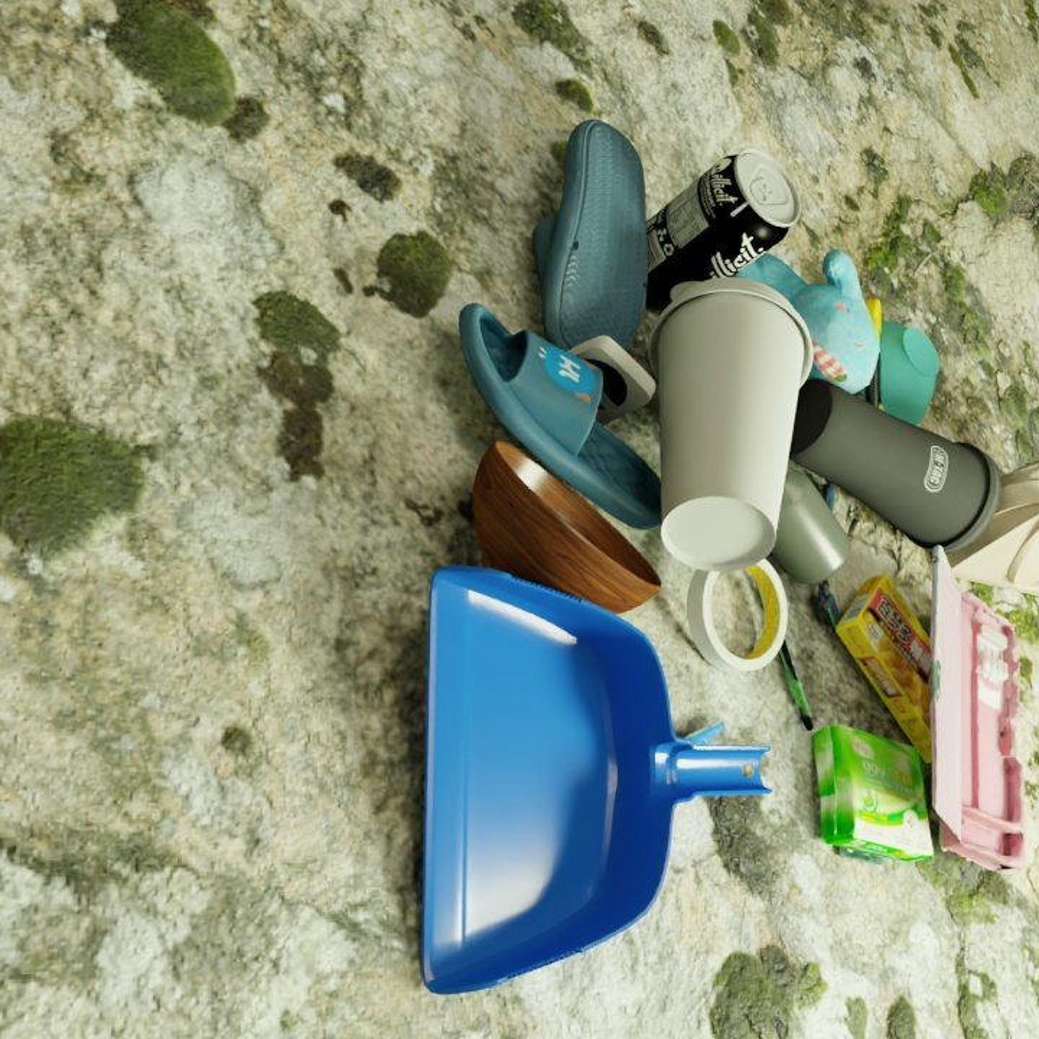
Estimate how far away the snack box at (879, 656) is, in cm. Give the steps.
Opposite edges: (840, 617), (932, 756)
Real span across the line of sight ~ 14.4 cm
Span in the image = sqrt((932 - 840)**2 + (756 - 617)**2) = 167 px
Focal length ~ 1320 px
Distance = focal length * real span / span in the image = 1320 * 14.4 / 167 = 113.8 cm
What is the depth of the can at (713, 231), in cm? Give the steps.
Opposite edges: (646, 303), (796, 193)
Real span across the line of sight ~ 15.4 cm
Span in the image = sqrt((796 - 646)**2 + (303 - 193)**2) = 186 px
Distance = focal length * real span / span in the image = 1320 * 15.4 / 186 = 109.3 cm
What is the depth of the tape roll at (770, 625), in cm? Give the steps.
Opposite edges: (758, 561), (758, 670)
Real span across the line of sight ~ 8.4 cm
Span in the image = 670 - 561 = 109 px
Distance = focal length * real span / span in the image = 1320 * 8.4 / 109 = 101.7 cm
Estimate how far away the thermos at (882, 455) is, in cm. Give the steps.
Opposite edges: (794, 423), (994, 512)
Real span across the line of sight ~ 19.4 cm
Span in the image = sqrt((994 - 794)**2 + (512 - 423)**2) = 219 px
Distance = focal length * real span / span in the image = 1320 * 19.4 / 219 = 116.9 cm
